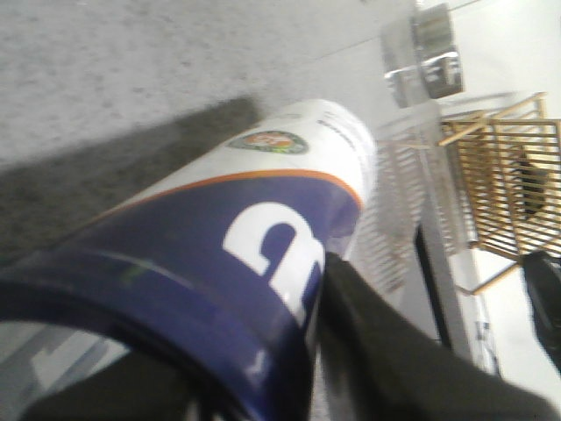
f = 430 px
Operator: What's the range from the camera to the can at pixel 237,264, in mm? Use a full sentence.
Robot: The depth of the can at pixel 237,264 is 89 mm.
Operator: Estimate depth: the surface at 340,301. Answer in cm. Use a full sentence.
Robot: From where the picture was taken, the surface at 340,301 is about 9 cm away.
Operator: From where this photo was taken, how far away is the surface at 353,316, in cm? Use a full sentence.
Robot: From where the picture was taken, the surface at 353,316 is about 8 cm away.
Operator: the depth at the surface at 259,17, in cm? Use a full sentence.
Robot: The camera is separated from the surface at 259,17 by 31 cm.
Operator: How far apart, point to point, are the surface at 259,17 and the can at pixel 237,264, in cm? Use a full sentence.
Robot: A straight line from the surface at 259,17 to the can at pixel 237,264 would be 26 cm long.
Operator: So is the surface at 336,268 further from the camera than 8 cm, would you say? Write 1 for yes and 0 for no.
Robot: 1
